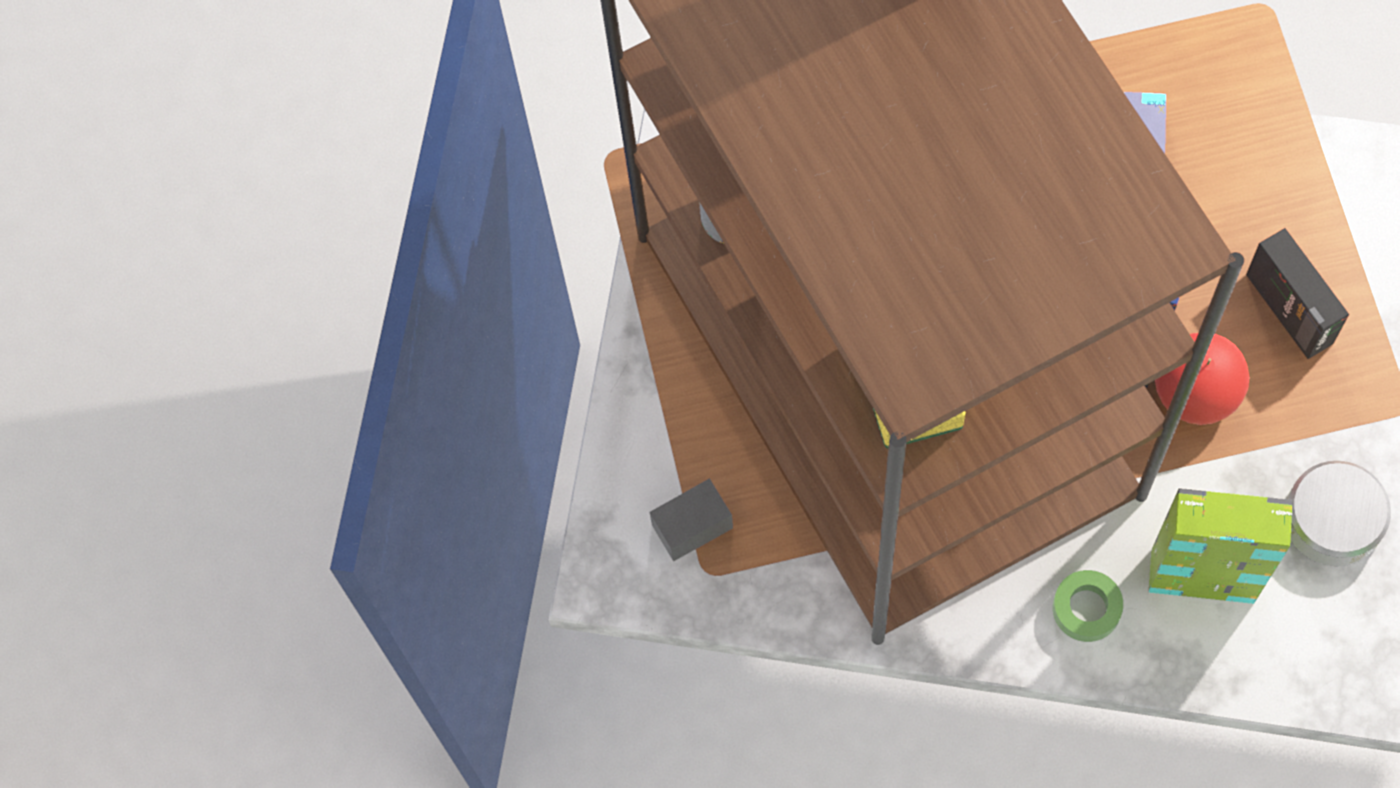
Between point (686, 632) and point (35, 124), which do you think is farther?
point (35, 124)

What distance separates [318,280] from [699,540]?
48.34 inches

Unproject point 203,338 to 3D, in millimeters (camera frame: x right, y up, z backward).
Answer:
(-626, 70, -3280)

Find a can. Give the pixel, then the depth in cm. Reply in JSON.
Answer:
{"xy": [1338, 513], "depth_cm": 217.3}

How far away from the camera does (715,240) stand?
2114 millimetres

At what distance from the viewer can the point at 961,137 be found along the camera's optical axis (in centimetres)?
176.4

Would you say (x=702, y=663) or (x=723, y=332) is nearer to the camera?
(x=723, y=332)

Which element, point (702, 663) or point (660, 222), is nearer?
point (660, 222)

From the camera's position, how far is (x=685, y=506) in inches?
86.34

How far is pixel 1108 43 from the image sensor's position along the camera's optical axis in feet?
7.762

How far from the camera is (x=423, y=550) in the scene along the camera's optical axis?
7.905 feet

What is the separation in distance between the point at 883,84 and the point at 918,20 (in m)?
0.055

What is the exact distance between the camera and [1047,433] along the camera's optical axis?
1.876m

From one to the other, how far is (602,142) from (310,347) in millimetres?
457

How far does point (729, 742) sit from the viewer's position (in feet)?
10.107

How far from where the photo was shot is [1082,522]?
2.199m

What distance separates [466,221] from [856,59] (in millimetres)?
692

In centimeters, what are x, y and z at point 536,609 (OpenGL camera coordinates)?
(-19.8, -26.0, -314.5)
